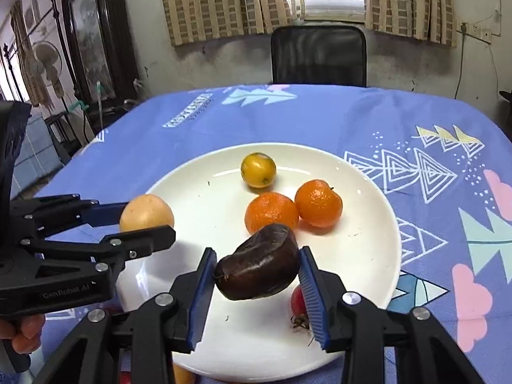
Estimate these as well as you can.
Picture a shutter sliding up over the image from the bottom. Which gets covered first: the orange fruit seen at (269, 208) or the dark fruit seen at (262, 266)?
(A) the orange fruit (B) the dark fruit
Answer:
B
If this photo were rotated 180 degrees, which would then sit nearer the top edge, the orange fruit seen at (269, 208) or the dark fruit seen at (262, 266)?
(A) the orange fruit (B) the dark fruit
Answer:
B
